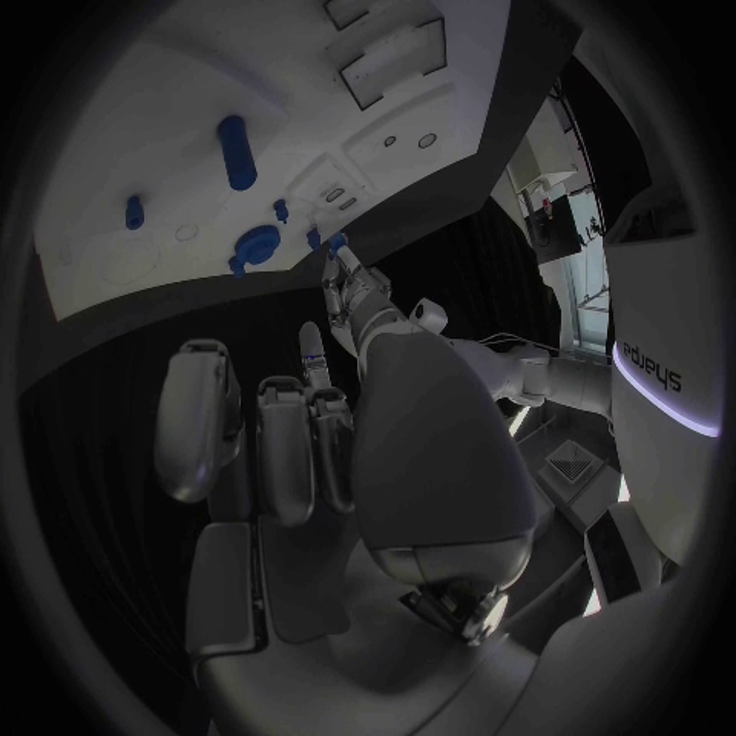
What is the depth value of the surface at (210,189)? About 4.3 in.
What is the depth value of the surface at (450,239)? About 42.0 in.
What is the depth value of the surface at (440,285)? About 42.5 in.
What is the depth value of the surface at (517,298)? About 47.8 in.
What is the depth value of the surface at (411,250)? About 40.5 in.
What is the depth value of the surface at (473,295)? About 44.8 in.
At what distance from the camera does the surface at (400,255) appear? About 40.2 in.
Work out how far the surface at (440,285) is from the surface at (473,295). About 9.7 in.
